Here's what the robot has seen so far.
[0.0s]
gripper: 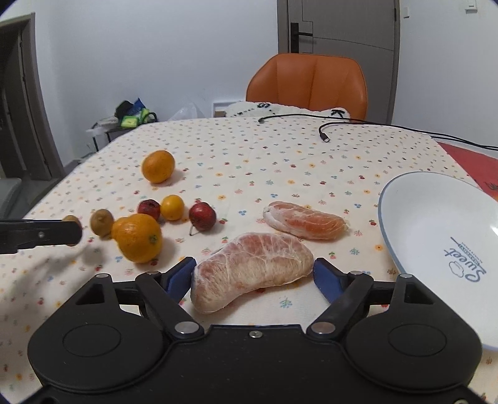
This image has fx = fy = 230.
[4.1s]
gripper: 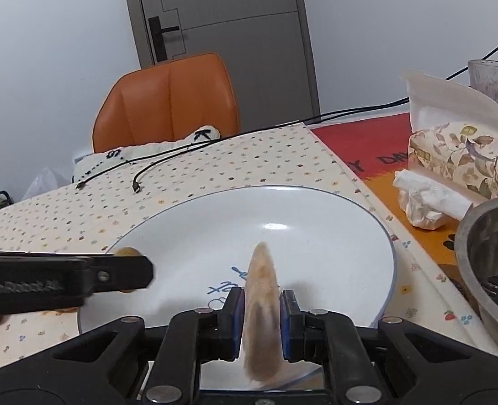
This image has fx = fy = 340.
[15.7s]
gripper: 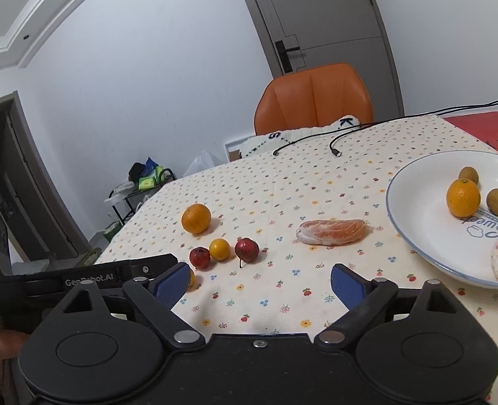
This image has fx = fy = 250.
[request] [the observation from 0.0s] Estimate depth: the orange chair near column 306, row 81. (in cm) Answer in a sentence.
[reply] It's roughly 81.3 cm from the lens.
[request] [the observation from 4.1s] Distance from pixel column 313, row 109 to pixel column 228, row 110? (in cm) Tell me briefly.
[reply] approx 112.7 cm
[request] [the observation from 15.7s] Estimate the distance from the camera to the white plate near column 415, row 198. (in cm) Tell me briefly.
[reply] Somewhere near 21.3 cm.
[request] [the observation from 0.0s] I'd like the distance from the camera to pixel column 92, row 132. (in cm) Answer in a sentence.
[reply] That's 160.2 cm.
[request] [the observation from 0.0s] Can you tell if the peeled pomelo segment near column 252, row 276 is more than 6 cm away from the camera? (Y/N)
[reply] Y
